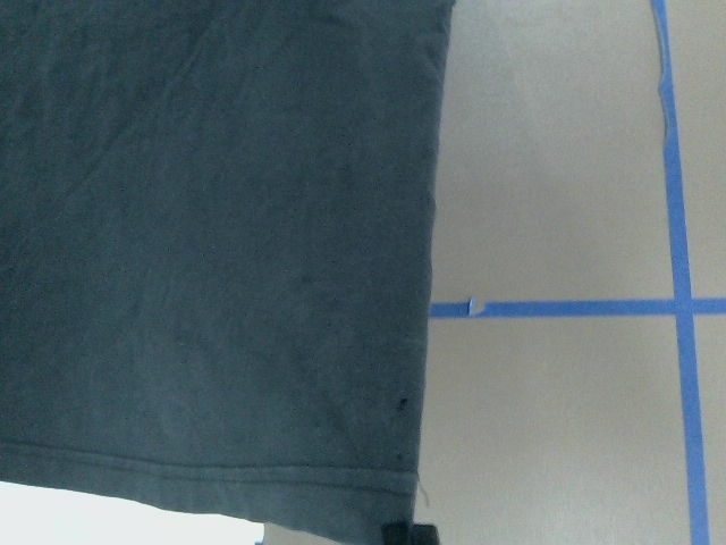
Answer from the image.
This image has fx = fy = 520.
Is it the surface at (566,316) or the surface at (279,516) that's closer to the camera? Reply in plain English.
The surface at (279,516), it seems.
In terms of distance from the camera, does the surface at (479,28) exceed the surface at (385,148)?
Yes
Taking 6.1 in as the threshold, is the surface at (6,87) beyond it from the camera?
Yes
